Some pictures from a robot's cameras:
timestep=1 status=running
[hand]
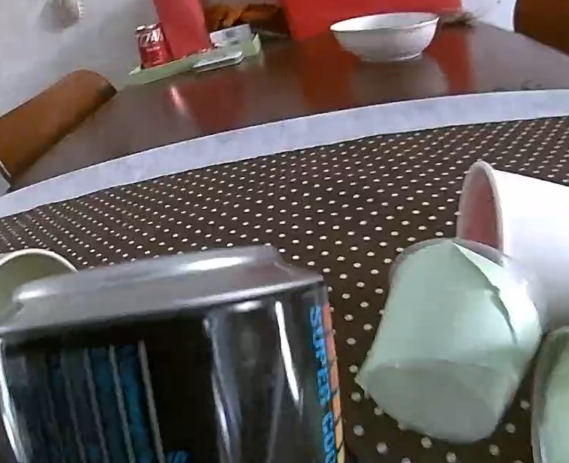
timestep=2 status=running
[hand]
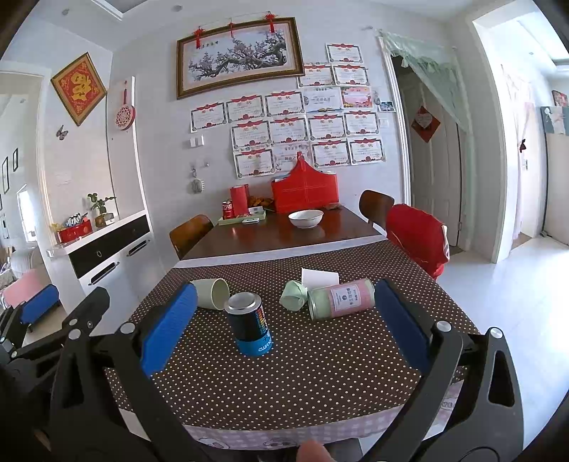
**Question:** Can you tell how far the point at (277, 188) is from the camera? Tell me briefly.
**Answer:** 54.2in from the camera.

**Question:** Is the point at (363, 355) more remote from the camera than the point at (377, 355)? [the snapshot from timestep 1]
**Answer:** Yep

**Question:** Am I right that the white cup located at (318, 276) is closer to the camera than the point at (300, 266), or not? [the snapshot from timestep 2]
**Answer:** Yep

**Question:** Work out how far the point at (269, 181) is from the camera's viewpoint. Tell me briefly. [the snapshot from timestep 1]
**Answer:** Approximately 14.5in.

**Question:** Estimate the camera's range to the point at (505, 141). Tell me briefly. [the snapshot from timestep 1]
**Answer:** About 13.9in from the camera.

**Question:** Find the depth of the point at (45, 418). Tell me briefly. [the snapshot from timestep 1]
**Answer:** 2.2in.

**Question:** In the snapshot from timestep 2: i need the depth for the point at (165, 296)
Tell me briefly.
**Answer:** Around 22.3in.

